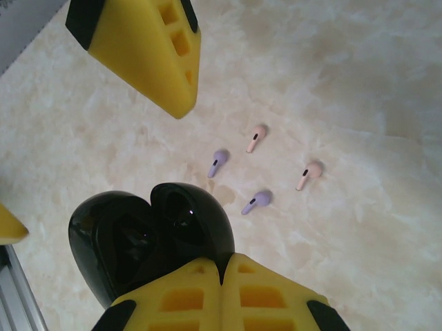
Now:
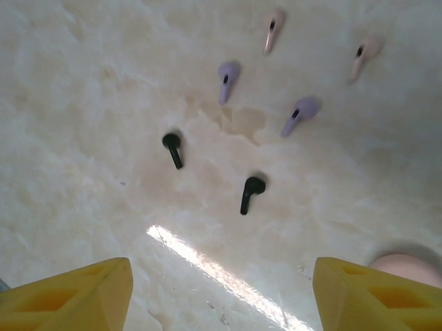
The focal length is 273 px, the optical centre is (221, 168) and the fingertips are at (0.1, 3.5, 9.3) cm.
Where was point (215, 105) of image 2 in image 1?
[205, 176]
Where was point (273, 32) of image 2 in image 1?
[256, 140]
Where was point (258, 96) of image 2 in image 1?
[235, 180]
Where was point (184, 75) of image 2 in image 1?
[191, 149]
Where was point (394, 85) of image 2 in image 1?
[325, 202]
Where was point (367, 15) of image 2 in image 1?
[320, 148]
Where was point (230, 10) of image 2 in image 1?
[234, 116]
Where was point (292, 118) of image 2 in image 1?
[250, 203]
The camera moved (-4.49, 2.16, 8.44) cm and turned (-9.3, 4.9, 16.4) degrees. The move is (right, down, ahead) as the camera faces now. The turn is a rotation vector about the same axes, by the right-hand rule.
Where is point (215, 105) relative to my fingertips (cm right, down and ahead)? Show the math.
Same point in image 1: (205, 176)
Lens distortion: small
Without the rotation = (205, 176) rotated by (9.3, -4.9, -16.4) degrees = (178, 140)
Shift in x = 178 - 215 = -37 px
Pixels from centre = 178 - 221 = -43 px
Depth = (focal length · move right - pixels from centre · move ahead) / shift = (273 · (-4.49) - (-43) · 8.44) / (-37) = (-1225.77 - (-362.92)) / (-37) = -862.85 / (-37) = 23.3 cm
Right of the camera = (x - centre x) · depth / focal length = (215 - 221) · 23.3 / 273 = -0.5 cm
Down from the camera = (y - centre y) · depth / focal length = (105 - 168) · 23.3 / 273 = -5.4 cm
Offset = (right, down, depth) - fingertips = (-0.5, -5.4, 23.3) - (0.1, 3.5, 9.3) = (-0.6, -8.9, 14.0) cm
Between the fingers? no
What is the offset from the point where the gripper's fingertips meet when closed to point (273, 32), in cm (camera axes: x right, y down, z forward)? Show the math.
Same point in image 1: (256, 140)
Lens distortion: small
Without the rotation = (256, 140) rotated by (9.3, -4.9, -16.4) degrees = (218, 89)
Shift in y = 89 - 32 = 57 px
Pixels from centre = 89 - 168 = -79 px
Depth = (focal length · move down - pixels from centre · move ahead) / shift = (273 · 2.16 - (-79) · 8.44) / 57 = (589.68 - (-666.76)) / 57 = 1256.44 / 57 = 22.0 cm
Right of the camera ≈ 4.3 cm
Down from the camera ≈ -11.1 cm
Offset = (right, down, depth) - fingertips = (4.3, -11.1, 22.0) - (0.1, 3.5, 9.3) = (4.2, -14.6, 12.7) cm
Between the fingers? no
